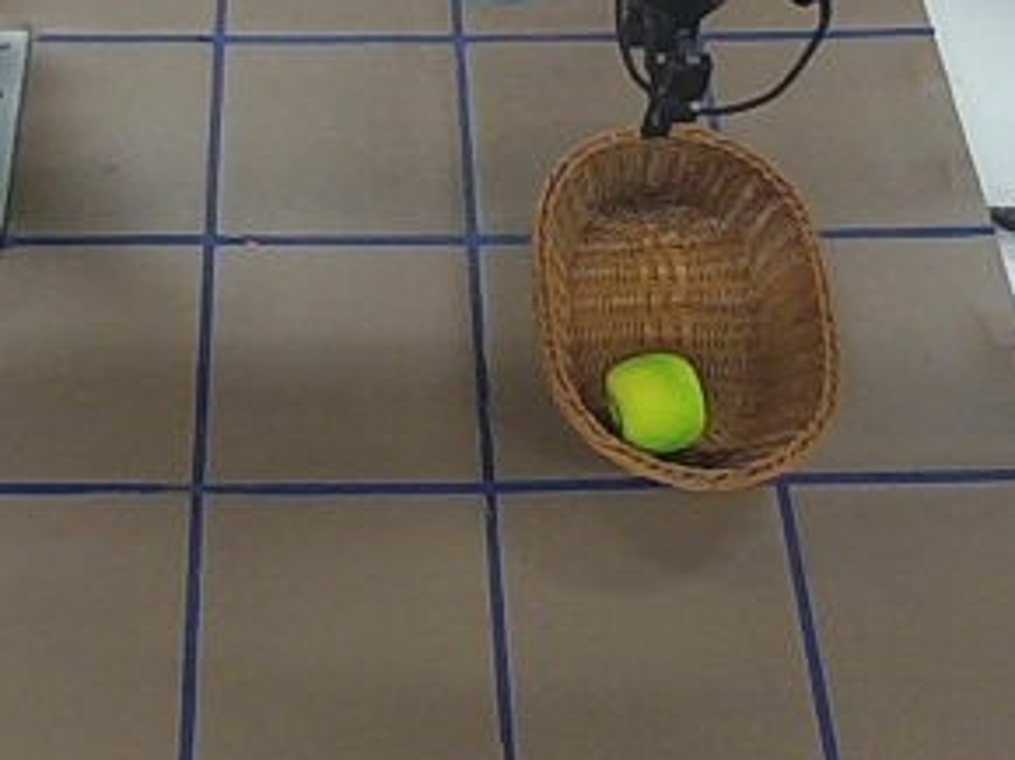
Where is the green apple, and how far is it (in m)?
(656, 401), 1.000 m
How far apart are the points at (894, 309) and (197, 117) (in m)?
0.666
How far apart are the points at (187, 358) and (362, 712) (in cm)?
33.4
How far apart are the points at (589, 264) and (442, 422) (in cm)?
19.9
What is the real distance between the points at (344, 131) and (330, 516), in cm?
39.3
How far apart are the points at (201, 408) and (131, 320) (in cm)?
10.9
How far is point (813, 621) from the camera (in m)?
1.005
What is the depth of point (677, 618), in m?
1.008
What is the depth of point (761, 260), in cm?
113.3
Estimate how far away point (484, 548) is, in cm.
103.7
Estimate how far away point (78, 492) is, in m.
1.064
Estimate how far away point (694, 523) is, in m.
1.047
